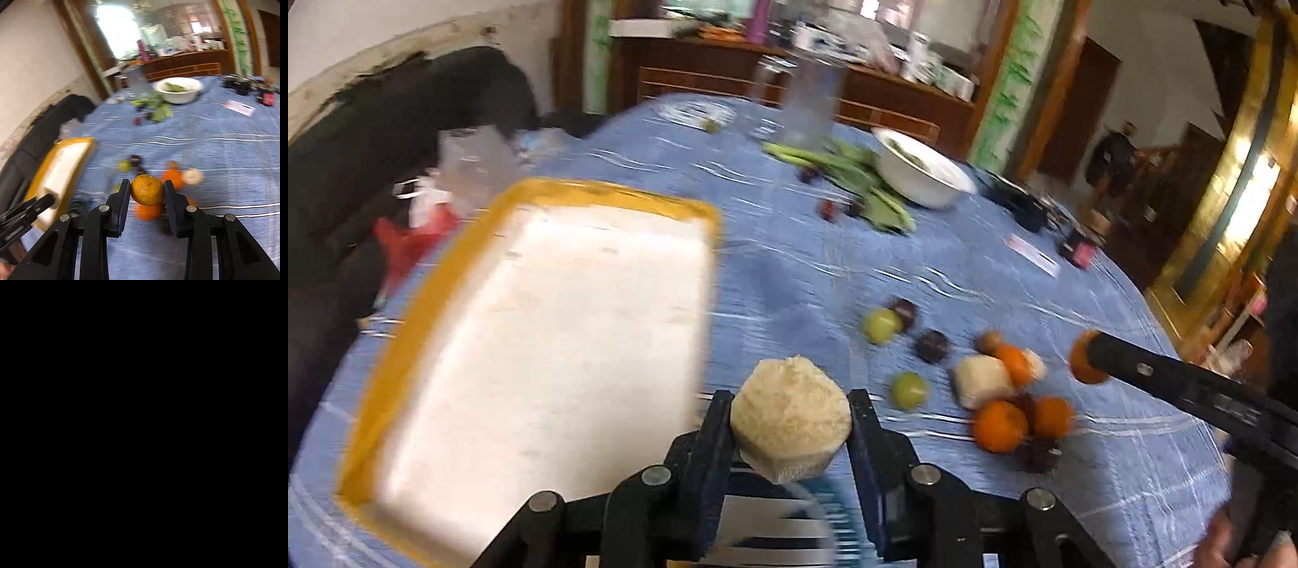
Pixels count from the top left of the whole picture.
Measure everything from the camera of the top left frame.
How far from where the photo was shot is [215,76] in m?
0.479

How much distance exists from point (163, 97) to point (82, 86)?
1.525 meters

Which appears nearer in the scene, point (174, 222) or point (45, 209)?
point (174, 222)

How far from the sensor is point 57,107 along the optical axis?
3.686 ft

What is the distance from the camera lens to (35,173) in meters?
0.797

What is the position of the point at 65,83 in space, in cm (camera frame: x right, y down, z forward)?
(-92.2, -70.7, 132.8)

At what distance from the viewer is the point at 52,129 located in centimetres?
103.3

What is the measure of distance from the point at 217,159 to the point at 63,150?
1.612ft

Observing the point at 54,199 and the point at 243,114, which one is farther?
the point at 243,114

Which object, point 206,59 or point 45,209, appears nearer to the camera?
point 45,209

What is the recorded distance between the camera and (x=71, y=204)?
254 mm

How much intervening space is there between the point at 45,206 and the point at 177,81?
0.501 m

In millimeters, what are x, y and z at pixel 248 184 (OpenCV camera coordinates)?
(170, 67, 145)

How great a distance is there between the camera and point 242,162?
0.587 feet

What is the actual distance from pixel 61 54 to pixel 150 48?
1134 millimetres

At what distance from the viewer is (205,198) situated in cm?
16.6

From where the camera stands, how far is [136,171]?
0.787ft
